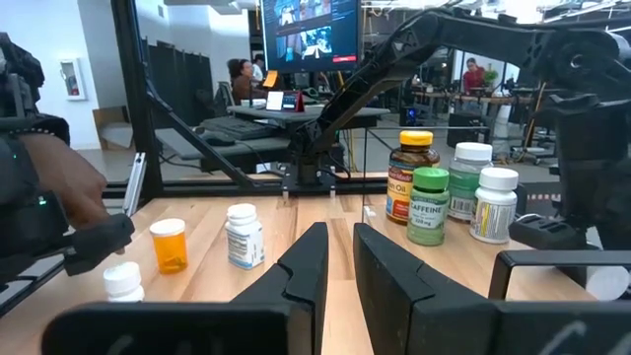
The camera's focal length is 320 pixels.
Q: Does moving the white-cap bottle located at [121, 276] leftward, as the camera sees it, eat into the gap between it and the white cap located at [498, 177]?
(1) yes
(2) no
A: (2)
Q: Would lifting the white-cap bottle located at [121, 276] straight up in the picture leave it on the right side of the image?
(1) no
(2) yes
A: (1)
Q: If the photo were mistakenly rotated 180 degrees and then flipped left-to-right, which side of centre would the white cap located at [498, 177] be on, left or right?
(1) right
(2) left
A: (1)
